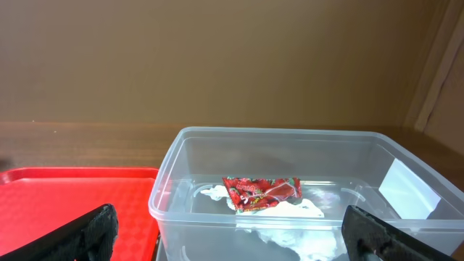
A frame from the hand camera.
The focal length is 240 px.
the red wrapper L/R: right
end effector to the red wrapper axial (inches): 7
